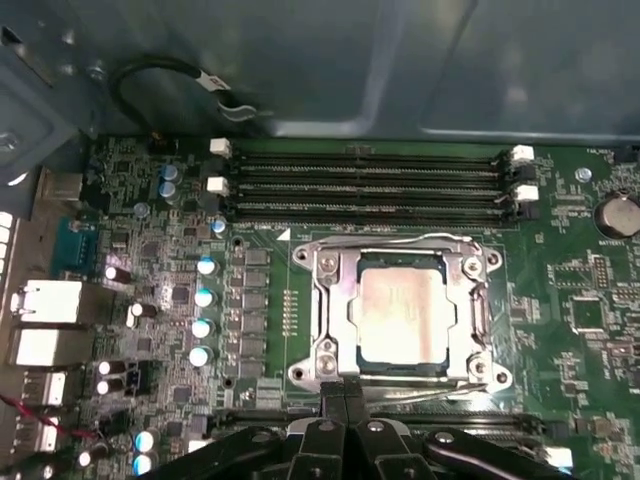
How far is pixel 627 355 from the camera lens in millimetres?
186

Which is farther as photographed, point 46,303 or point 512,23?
point 46,303

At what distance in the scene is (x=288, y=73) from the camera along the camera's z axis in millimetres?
165

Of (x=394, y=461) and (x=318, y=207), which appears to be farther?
(x=318, y=207)

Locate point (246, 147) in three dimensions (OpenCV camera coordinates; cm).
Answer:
(-3.7, -5.1, 20.8)

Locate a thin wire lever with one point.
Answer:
(426, 395)

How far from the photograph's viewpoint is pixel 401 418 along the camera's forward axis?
0.18 meters

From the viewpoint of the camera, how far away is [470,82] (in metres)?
0.16

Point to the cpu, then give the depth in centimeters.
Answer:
(402, 318), 18.1 centimeters

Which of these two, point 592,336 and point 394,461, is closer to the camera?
point 394,461

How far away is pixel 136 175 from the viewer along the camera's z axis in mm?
204

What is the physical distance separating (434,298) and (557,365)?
0.07m

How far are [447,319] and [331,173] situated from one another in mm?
90

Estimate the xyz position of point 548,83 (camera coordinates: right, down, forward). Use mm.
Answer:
(96, -67, 164)

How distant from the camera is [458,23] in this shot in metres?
0.13

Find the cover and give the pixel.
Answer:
(340, 312)

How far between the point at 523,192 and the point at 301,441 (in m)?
0.15

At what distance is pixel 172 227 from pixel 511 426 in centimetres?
18.3

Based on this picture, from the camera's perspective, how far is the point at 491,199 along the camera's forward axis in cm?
19.8

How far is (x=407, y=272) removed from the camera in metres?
0.18
